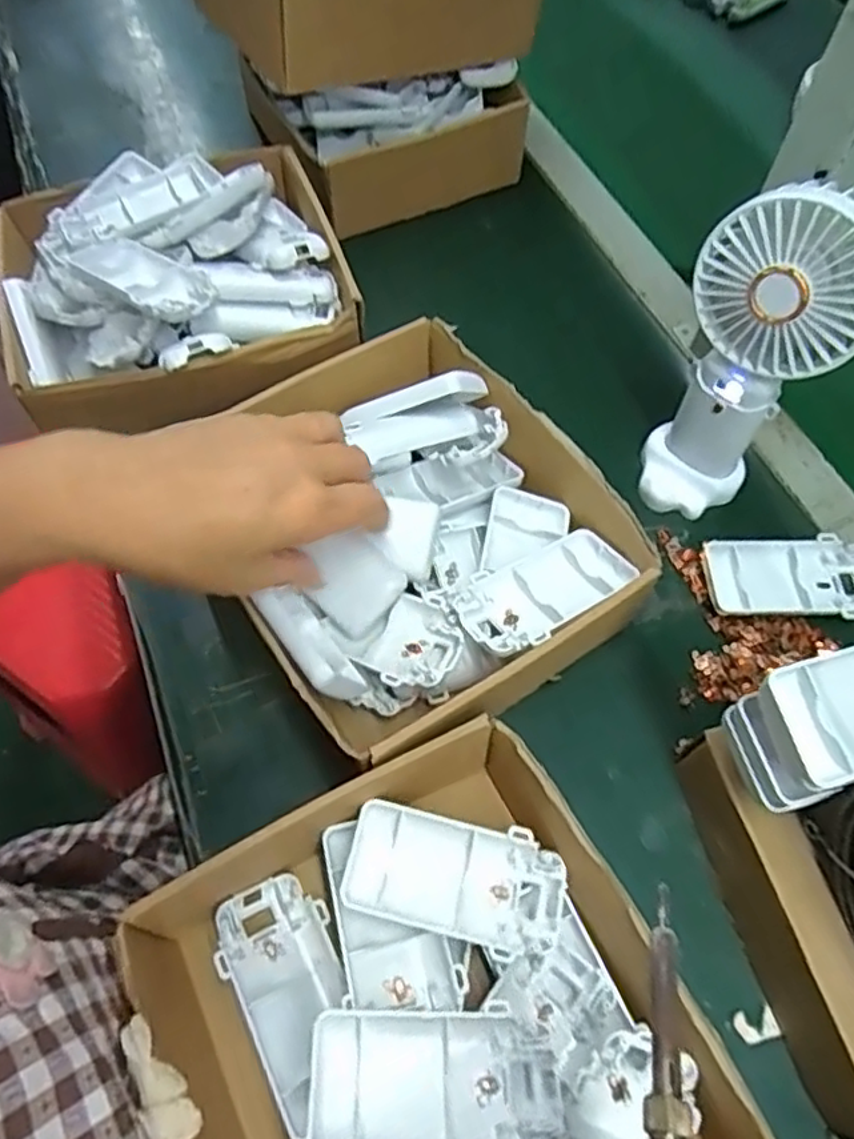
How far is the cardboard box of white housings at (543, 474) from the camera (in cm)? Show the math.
Opposite edges: (312, 368), (524, 698)
Real span: about 21.7 cm
Span in the image = sqrt((524 - 312)^2 + (698 - 368)^2) = 392 px
Focal length: about 760 px
Distance = focal length * real span / span in the image = 760 * 21.7 / 392 = 42.1 cm
